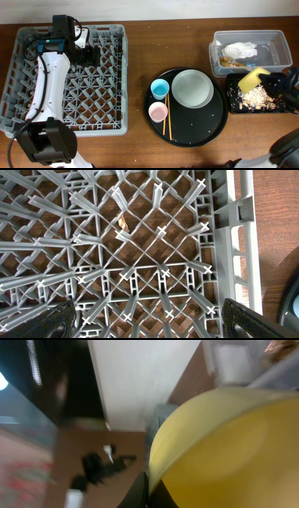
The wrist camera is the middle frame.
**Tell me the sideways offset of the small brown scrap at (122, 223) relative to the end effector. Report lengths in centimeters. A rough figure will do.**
left: 5 cm

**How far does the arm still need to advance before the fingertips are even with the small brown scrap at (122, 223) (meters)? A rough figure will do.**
0.20 m

